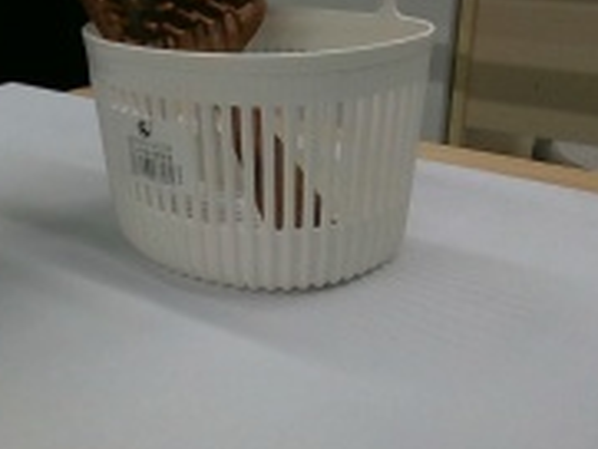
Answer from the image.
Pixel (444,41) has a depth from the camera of 150.3 cm.
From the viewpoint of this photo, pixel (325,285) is 31.6 cm away.
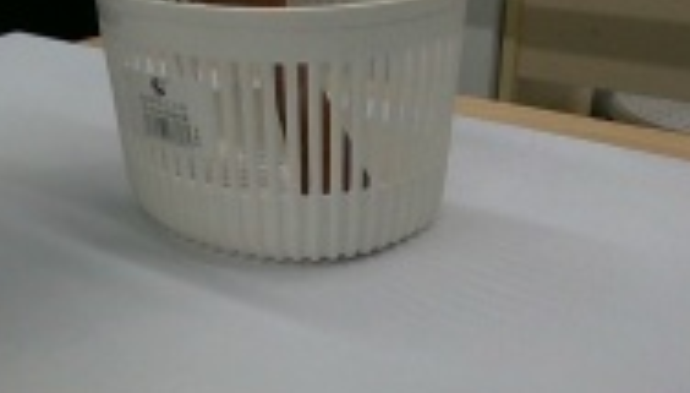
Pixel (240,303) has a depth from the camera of 29.0 cm.
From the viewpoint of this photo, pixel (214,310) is 28.6 cm away.
